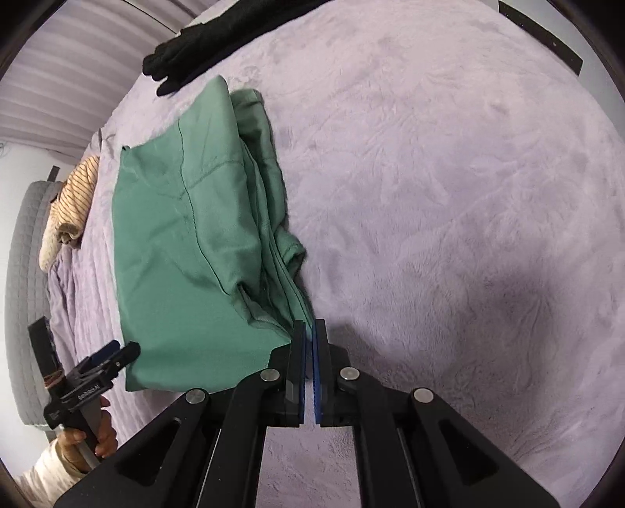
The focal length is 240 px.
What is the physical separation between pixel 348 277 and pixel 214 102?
190 millimetres

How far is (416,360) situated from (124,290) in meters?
0.279

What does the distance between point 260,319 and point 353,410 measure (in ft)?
0.295

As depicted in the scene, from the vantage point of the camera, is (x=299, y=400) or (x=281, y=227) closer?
(x=299, y=400)

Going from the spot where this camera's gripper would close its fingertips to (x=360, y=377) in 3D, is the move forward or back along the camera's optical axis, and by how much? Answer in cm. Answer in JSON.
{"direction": "back", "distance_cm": 5.6}

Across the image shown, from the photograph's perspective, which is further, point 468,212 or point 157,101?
point 157,101

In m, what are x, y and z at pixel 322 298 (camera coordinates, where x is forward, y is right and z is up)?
(0.136, 0.009, -0.018)

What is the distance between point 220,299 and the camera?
0.539ft

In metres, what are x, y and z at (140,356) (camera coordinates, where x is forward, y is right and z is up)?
(0.196, -0.175, -0.096)

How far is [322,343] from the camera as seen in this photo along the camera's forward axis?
9.3 cm

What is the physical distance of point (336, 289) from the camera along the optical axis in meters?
0.131

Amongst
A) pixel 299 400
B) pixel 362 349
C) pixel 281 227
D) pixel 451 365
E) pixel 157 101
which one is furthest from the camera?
pixel 157 101

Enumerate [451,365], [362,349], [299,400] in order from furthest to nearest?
[362,349] → [451,365] → [299,400]

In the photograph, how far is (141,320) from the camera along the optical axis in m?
0.198

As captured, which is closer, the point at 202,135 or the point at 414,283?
the point at 414,283

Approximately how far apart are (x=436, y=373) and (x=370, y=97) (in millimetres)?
170

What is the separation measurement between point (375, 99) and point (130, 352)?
31.6 cm

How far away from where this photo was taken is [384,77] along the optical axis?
0.400ft

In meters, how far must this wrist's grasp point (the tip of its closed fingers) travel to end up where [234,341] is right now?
0.061

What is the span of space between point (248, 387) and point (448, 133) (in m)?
0.154

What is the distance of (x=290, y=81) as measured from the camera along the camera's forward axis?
0.169m

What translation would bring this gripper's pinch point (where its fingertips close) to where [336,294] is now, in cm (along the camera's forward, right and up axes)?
(0.2, 1.6, 2.1)

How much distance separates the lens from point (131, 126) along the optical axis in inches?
17.98

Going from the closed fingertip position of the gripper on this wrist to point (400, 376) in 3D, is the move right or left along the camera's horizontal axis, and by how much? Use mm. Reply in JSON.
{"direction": "right", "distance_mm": 47}

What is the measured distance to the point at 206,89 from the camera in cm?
17.7

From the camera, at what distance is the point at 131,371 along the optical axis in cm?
18.9

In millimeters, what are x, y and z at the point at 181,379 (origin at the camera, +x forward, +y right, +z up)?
(166, -105, -96)
